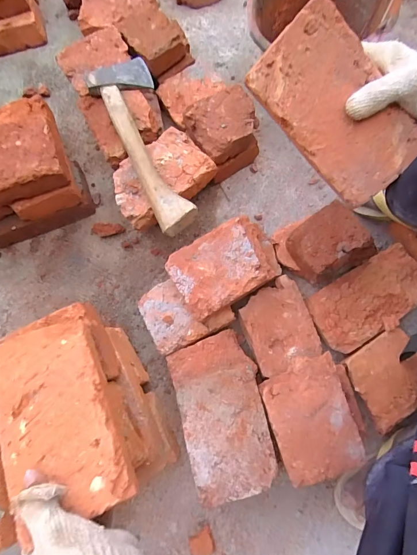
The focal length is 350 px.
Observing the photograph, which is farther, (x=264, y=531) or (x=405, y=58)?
(x=264, y=531)

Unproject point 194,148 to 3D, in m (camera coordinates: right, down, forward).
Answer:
(-0.022, -0.210, 0.562)

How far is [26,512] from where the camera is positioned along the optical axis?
302 millimetres

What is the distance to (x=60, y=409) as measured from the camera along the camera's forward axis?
1.157 ft

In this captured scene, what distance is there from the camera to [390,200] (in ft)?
1.30

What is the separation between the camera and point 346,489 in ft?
1.63

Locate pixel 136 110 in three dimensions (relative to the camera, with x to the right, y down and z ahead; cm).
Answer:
(-11.8, -27.8, 57.6)

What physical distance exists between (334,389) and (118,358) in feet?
0.95

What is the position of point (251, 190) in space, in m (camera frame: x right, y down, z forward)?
(0.080, -0.163, 0.644)

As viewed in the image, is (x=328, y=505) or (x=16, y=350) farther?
(x=328, y=505)

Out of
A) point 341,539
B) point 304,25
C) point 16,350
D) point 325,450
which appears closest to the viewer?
point 304,25

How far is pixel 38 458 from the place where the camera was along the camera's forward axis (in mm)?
336

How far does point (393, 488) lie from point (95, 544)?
0.773 ft

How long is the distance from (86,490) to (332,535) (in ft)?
1.25

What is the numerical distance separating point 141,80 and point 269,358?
0.50 meters

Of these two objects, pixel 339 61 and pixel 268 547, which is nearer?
pixel 339 61

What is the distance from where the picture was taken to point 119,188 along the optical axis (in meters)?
0.55

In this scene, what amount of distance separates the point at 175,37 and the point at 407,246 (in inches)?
21.02

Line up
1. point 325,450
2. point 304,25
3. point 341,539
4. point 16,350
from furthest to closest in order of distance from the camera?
1. point 341,539
2. point 325,450
3. point 16,350
4. point 304,25

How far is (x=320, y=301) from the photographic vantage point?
1.779ft

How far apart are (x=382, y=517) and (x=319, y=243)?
34.1 cm

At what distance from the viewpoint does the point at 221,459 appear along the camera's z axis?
1.468 feet

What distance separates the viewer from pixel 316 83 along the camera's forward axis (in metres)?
0.34
